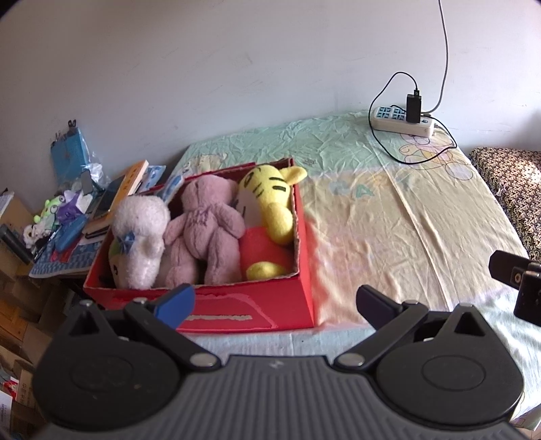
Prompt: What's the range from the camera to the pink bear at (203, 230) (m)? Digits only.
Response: 0.263

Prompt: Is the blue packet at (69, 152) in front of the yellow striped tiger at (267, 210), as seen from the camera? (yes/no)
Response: no

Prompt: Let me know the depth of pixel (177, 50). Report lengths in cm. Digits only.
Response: 54.1

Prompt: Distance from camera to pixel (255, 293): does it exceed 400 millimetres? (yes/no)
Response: no

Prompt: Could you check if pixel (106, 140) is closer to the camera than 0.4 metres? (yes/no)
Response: no

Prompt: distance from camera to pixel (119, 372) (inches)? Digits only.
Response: 1.8

